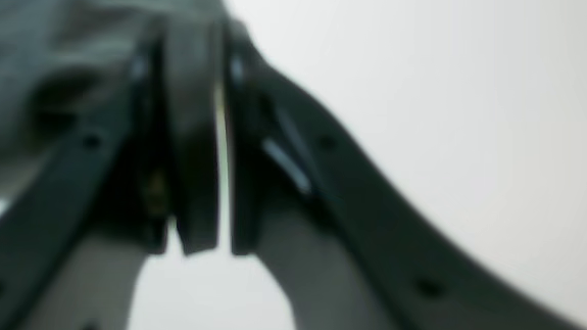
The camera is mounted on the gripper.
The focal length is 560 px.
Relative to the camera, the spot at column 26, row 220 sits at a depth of 7 centimeters.
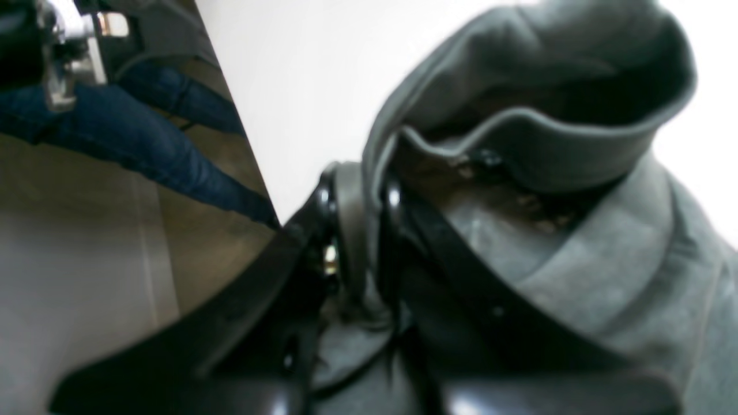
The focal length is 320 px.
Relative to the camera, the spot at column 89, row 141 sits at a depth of 61 centimeters.
